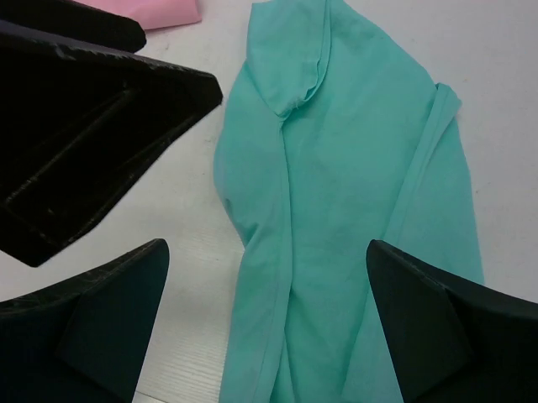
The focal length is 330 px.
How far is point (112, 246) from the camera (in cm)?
38.6
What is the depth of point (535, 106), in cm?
37.1
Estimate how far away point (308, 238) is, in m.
0.355
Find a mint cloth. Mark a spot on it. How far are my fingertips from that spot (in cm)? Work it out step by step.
Where the fingertips would meet: at (260, 242), depth ≈ 14.9 cm
Mint cloth: at (339, 155), depth ≈ 37.8 cm
Ahead = object depth - fingertip depth = 37.8 - 14.9 = 22.9 cm
Right of the fingertips ≈ 8.5 cm
Down from the fingertips ≈ -7.0 cm
Straight-line distance = √(ahead² + right² + down²) = √(22.9² + 8.5² + (-7.0)²) = 25.4 cm
